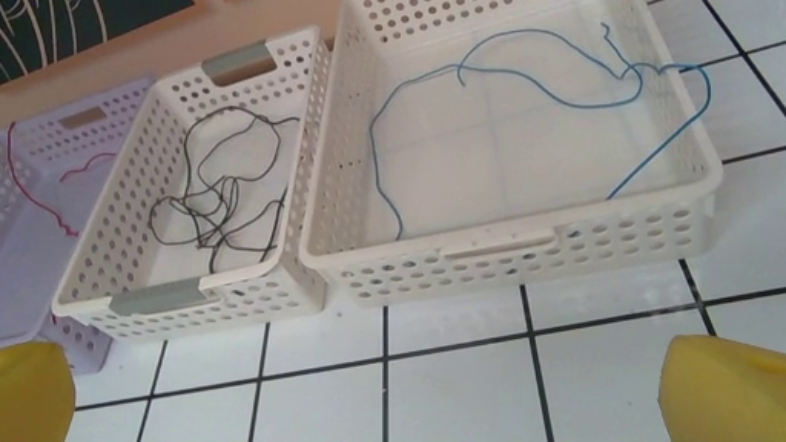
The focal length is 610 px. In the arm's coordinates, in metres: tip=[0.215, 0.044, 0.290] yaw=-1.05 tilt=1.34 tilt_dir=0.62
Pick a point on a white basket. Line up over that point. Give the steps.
White basket: pixel (499, 175)
Going straight down, the gripper lands: below the picture
Gap right in the picture ~ 0.007 m
Gap up in the picture ~ 0.303 m
Picture right, in the arm's axes = (cos(yaw), sin(yaw)) = (cos(-1.05), sin(-1.05)) = (0.498, -0.867)
Picture up, in the arm's axes = (-sin(yaw), cos(yaw)) = (0.867, 0.498)
Move = gap right * picture right + gap up * picture up = 0.007 * (0.498, -0.867) + 0.303 * (0.867, 0.498) = (0.266, 0.145) m
Goal = tip + move = (0.215, 0.044) + (0.266, 0.145) = (0.481, 0.189) m
Length of the move = sqrt(0.266**2 + 0.145**2) = 0.303 m
Lined up to begin with (within 0.02 m)? 0.303 >= 0.02, so no
